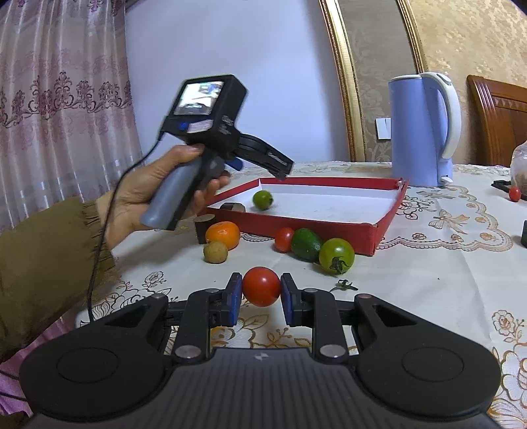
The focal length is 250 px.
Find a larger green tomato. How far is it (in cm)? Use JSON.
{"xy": [337, 256], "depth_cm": 21.2}
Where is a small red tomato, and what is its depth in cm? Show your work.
Position in the image: (284, 239)
Opposite edges: (280, 252), (286, 227)
Apparent size = √((286 - 280)² + (252 - 227)²) = 26 px
Real size ≈ 2.9 cm
Depth = focal length · real size / apparent size = 250 · 2.9 / 26 = 27.9 cm
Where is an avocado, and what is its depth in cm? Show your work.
Position in the image: (306, 245)
Opposite edges: (302, 260), (309, 229)
Apparent size = √((309 - 302)² + (260 - 229)²) = 32 px
Real size ≈ 3.4 cm
Depth = focal length · real size / apparent size = 250 · 3.4 / 32 = 26.6 cm
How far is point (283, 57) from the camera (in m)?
0.977
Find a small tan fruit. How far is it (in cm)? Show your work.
Position in the image: (215, 251)
Opposite edges: (203, 252), (228, 252)
Apparent size = 228 - 203 = 25 px
Real size ≈ 2.9 cm
Depth = focal length · real size / apparent size = 250 · 2.9 / 25 = 29.0 cm
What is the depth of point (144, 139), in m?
1.382
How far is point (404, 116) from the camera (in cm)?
39.7
